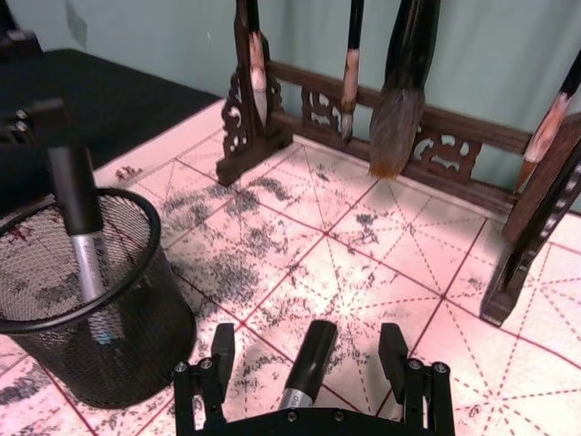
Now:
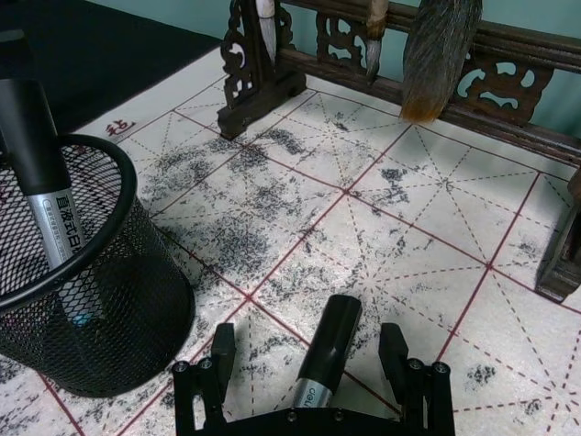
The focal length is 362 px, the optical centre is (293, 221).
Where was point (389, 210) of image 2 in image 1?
[362, 249]
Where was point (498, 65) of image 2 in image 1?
[442, 137]
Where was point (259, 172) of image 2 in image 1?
[251, 215]
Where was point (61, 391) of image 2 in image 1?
[80, 404]
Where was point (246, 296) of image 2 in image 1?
[240, 321]
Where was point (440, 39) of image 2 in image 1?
[395, 120]
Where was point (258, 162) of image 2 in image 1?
[251, 207]
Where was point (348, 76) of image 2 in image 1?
[327, 137]
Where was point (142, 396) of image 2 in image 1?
[151, 407]
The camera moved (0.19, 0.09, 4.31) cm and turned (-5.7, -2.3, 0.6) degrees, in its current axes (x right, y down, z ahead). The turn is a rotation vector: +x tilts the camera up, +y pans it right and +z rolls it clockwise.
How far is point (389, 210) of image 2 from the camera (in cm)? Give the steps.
In image 1: (362, 249)
Lens distortion: small
Without the rotation = (362, 249) rotated by (5.7, 2.3, -0.6) degrees = (377, 212)
Shift in x = 377 - 389 = -12 px
Pixels from centre = 377 - 293 = 84 px
Depth = (focal length · move right - pixels from centre · move ahead) / shift = (362 · 0.19 - 84 · 4.31) / (-12) = (68.78 - 362.04) / (-12) = -293.26 / (-12) = 24.4 cm
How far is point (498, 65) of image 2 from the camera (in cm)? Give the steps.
In image 1: (442, 137)
Lens distortion: small
Without the rotation = (442, 137) rotated by (5.7, 2.3, -0.6) degrees = (463, 94)
Shift in x = 463 - 498 = -35 px
Pixels from centre = 463 - 293 = 170 px
Depth = (focal length · move right - pixels from centre · move ahead) / shift = (362 · 0.19 - 170 · 4.31) / (-35) = (68.78 - 732.7) / (-35) = -663.92 / (-35) = 19.0 cm
